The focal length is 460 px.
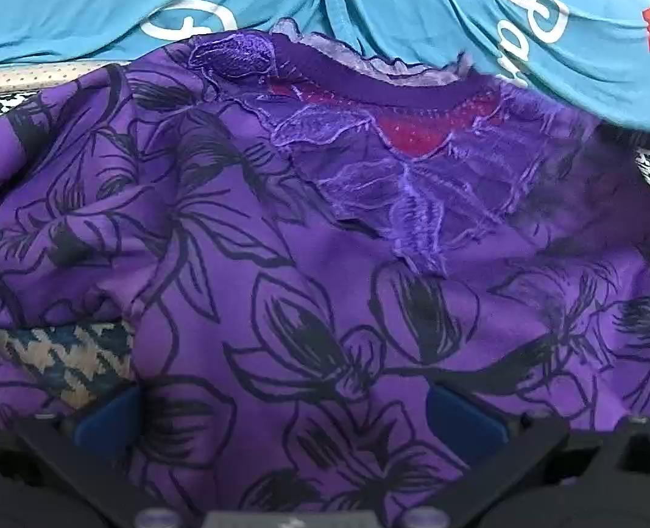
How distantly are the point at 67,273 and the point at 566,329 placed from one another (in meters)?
0.229

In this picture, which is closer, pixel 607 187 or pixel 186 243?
pixel 186 243

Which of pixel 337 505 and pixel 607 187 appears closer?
pixel 337 505

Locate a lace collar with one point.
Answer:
(410, 191)

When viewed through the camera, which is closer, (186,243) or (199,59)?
(186,243)

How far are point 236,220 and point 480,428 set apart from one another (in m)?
0.115

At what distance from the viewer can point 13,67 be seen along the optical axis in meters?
0.286

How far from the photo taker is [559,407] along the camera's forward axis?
0.163 meters

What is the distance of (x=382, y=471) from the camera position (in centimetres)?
15.9

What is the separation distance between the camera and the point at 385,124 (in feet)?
0.916

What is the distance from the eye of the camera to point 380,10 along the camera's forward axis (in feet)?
1.050

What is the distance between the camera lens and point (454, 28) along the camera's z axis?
1.096 feet

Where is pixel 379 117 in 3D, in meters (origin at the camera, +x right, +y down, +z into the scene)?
(0.036, -0.094, 0.281)

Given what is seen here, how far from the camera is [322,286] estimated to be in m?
0.193

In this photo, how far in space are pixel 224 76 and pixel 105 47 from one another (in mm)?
123

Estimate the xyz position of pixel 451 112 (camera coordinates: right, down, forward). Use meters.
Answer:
(0.093, -0.110, 0.310)

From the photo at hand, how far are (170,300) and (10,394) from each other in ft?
0.229

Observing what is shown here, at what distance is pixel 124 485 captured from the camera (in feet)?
0.213
